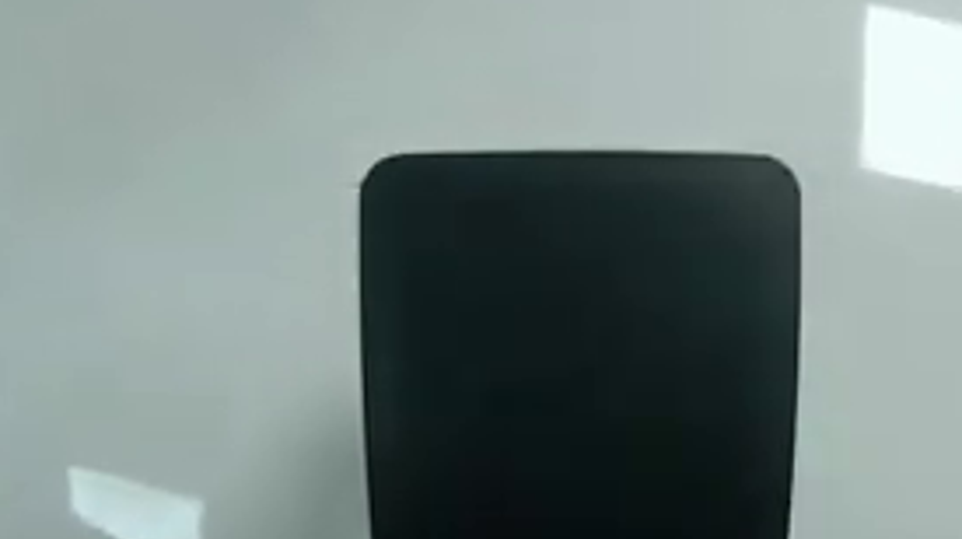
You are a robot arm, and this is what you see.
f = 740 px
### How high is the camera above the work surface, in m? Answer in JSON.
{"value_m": 0.186}

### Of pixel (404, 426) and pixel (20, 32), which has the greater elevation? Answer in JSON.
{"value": "pixel (404, 426)"}

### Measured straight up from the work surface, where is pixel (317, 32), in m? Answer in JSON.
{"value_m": 0.000}

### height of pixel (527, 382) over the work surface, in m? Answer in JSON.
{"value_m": 0.106}

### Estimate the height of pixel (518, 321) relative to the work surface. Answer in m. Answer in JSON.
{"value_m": 0.107}

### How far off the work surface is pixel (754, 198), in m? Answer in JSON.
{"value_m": 0.107}

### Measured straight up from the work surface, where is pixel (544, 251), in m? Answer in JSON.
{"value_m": 0.107}

